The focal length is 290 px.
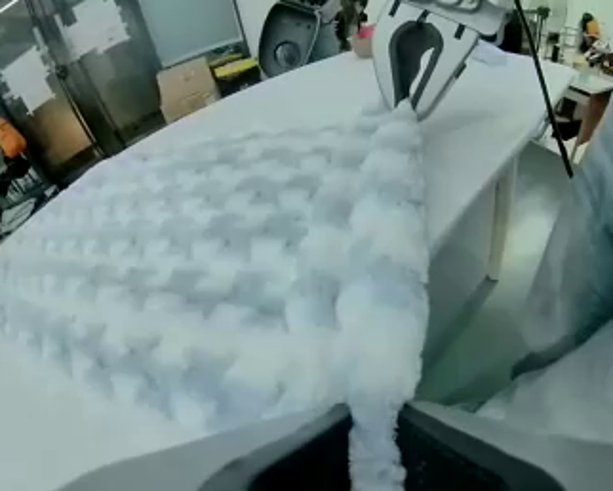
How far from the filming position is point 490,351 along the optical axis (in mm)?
734

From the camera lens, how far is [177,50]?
103.67 inches

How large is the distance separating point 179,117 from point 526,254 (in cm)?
264.1

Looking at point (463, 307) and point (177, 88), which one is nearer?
point (463, 307)

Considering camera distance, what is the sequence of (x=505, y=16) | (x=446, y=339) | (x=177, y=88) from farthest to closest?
(x=177, y=88)
(x=446, y=339)
(x=505, y=16)

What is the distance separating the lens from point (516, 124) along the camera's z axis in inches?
10.18

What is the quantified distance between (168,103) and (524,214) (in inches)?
105.60

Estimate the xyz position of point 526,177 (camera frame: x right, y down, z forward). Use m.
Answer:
(1.137, -0.380, 1.224)

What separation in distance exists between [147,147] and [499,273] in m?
1.06

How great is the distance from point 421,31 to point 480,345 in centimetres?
86.3

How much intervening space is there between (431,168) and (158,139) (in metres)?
0.48

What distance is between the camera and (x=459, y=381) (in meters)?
0.70

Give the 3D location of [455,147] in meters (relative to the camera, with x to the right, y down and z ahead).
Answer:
(0.139, -0.096, 0.243)

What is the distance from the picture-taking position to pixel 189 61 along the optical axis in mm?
2553

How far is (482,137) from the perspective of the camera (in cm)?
24.8

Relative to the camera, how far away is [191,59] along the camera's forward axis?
272.7 cm

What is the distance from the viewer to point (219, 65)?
2680 millimetres

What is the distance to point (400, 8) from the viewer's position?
0.689ft

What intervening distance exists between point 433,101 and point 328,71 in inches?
17.55

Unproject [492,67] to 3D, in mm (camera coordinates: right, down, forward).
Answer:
(336, -350, 428)

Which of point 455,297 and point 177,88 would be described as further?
point 177,88

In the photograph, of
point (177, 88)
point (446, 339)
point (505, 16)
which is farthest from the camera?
point (177, 88)

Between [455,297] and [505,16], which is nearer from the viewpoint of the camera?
[505,16]
